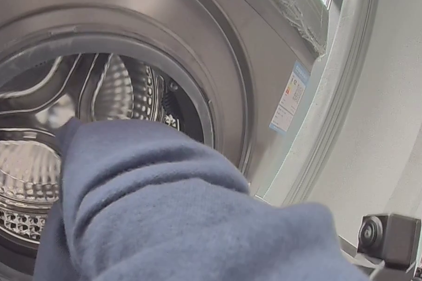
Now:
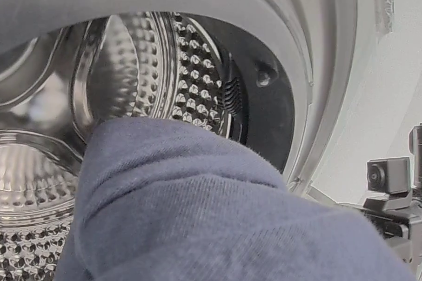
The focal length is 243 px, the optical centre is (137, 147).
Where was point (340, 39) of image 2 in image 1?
[240, 61]
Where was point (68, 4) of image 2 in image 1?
[57, 51]
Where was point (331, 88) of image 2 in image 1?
[244, 96]
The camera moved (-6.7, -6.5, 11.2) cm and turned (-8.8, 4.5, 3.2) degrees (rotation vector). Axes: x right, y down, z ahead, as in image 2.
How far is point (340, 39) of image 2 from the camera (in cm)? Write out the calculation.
Match in image 1: (240, 61)
Lens distortion: too large to triangulate
Depth by eye ≈ 15.0 cm
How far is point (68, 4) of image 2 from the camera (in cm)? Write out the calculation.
Match in image 1: (57, 51)
Lens distortion: too large to triangulate
Depth by eye ≈ 5.6 cm
